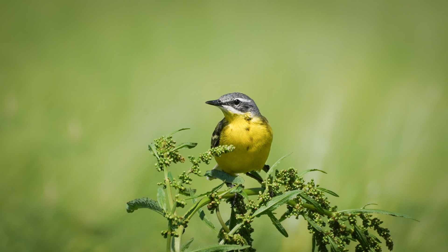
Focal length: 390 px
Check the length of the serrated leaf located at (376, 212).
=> 63mm
